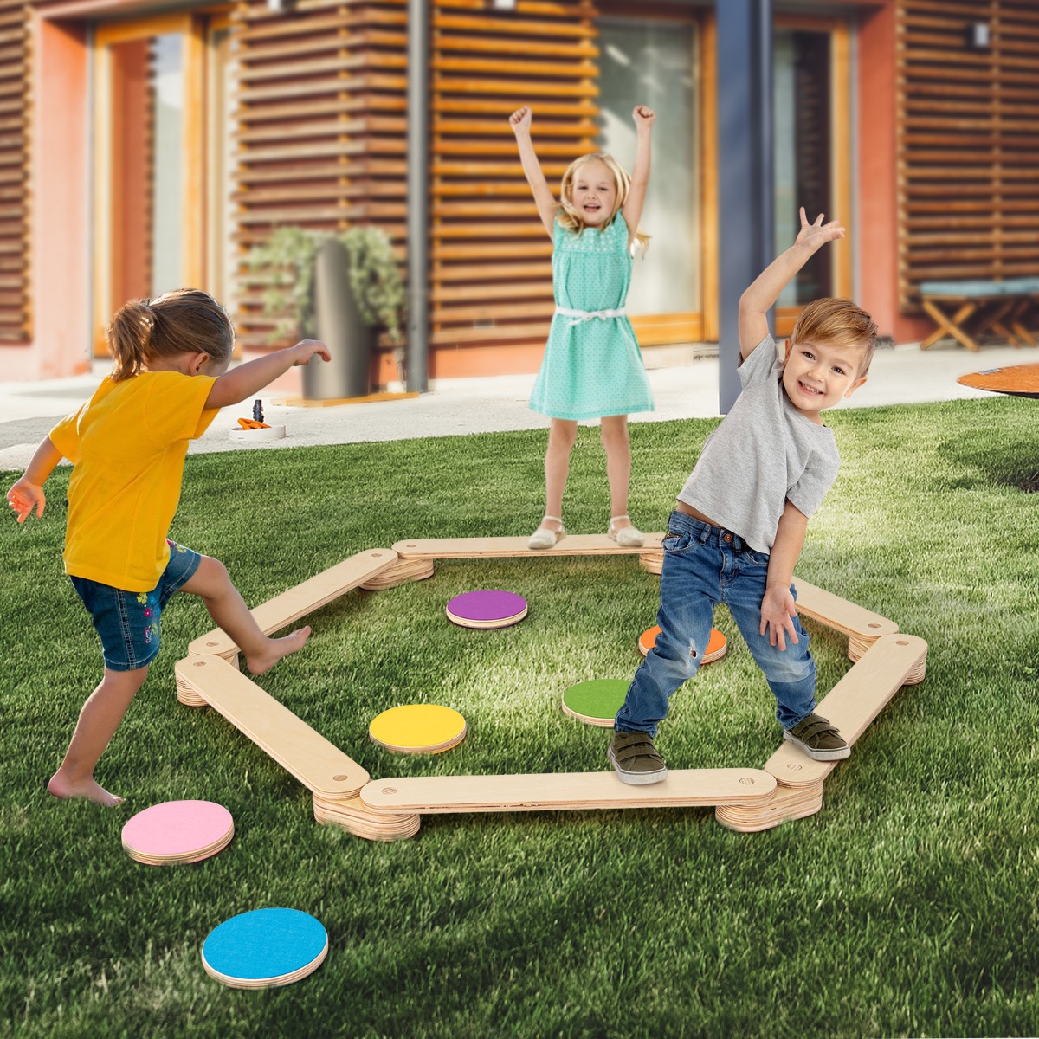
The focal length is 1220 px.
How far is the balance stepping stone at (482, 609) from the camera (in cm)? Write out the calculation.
Edge pixels: (446, 609), (527, 609)
True size ≈ 25.3 cm
Size in pixels = 527 − 446 = 81 px
Distance = focal length × true size / size in pixels = 1220 × 25.3 / 81 = 381.1 cm
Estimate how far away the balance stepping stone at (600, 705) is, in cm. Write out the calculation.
Edge pixels: (561, 700), (624, 700)
True size ≈ 15.9 cm
Size in pixels = 624 − 561 = 63 px
Distance = focal length × true size / size in pixels = 1220 × 15.9 / 63 = 307.9 cm
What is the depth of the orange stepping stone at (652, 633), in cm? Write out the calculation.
Edge pixels: (638, 643), (726, 646)
True size ≈ 25.2 cm
Size in pixels = √((726 − 638)² + (646 − 643)²) = 88 px
Distance = focal length × true size / size in pixels = 1220 × 25.2 / 88 = 349.4 cm
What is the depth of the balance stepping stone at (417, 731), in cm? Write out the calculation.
Edge pixels: (369, 728), (466, 728)
True size ≈ 23.5 cm
Size in pixels = 466 − 369 = 97 px
Distance = focal length × true size / size in pixels = 1220 × 23.5 / 97 = 295.6 cm
